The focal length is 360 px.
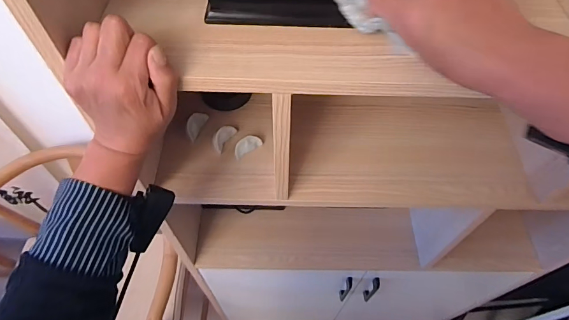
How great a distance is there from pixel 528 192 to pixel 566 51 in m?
0.38

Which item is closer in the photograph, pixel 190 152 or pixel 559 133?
pixel 559 133

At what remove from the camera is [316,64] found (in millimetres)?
341

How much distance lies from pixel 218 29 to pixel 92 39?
0.12m

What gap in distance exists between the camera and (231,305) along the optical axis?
1428mm

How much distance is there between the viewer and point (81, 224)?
0.33m

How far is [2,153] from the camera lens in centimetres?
101.2

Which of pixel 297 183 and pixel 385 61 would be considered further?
pixel 297 183

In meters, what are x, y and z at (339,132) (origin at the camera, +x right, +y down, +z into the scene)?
(0.090, -0.045, 0.597)

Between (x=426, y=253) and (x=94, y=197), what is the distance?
662mm

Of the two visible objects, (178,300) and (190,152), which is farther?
(178,300)

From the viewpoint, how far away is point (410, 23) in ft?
0.92

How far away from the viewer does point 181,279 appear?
104.3cm

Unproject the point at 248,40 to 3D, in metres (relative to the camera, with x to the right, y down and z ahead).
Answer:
(-0.036, -0.120, 0.366)

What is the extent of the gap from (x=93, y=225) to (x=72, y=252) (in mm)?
27

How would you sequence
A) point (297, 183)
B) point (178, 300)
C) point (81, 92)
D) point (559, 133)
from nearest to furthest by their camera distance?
1. point (559, 133)
2. point (81, 92)
3. point (297, 183)
4. point (178, 300)

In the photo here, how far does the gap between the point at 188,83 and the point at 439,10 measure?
0.718 feet

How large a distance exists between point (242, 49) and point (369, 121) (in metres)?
0.30

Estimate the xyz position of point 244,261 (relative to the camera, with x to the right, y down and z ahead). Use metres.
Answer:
(-0.088, 0.221, 0.801)

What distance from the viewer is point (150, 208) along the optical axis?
388 millimetres

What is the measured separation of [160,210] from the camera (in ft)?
1.30

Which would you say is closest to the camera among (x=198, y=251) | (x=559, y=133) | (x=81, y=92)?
(x=559, y=133)

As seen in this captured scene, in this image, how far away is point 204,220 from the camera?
2.762 ft
